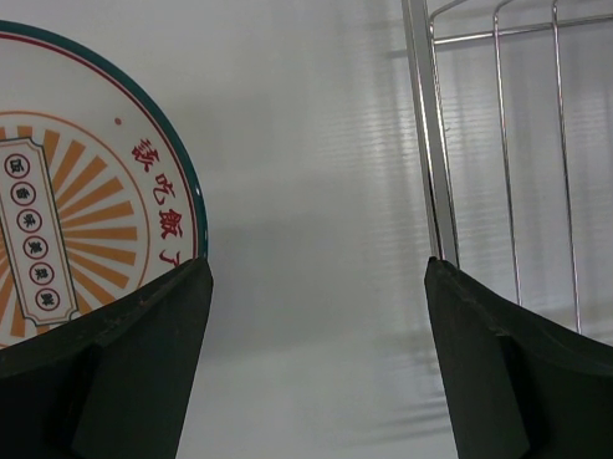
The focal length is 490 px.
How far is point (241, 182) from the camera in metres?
0.255

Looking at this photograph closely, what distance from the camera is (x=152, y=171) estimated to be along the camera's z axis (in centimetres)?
24.5

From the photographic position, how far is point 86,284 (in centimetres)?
26.2

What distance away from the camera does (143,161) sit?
0.245 m

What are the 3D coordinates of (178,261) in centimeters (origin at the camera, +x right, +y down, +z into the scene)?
(-6.4, 1.6, 25.2)

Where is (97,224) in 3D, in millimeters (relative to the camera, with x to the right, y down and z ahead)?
(-106, -3, 256)

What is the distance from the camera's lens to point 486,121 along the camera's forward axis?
25.0 centimetres

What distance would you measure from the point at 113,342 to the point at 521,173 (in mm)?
228

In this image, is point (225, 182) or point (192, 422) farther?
point (192, 422)

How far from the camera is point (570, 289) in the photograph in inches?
10.48

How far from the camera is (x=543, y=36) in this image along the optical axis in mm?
242

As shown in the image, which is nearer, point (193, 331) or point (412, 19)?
point (193, 331)

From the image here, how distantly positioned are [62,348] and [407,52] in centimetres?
21.5

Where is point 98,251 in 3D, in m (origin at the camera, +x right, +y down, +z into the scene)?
(-0.107, 0.011, 0.258)

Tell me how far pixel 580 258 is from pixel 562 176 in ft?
0.157

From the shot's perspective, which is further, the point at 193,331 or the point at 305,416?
the point at 305,416

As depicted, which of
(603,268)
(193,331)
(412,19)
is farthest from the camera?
(603,268)

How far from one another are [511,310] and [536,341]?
0.057 feet

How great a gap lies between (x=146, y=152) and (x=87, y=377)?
17.7cm

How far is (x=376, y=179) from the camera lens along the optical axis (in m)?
0.255

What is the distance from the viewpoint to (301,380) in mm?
275

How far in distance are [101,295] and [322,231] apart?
12.1 cm

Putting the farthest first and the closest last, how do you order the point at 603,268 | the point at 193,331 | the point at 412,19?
1. the point at 603,268
2. the point at 412,19
3. the point at 193,331
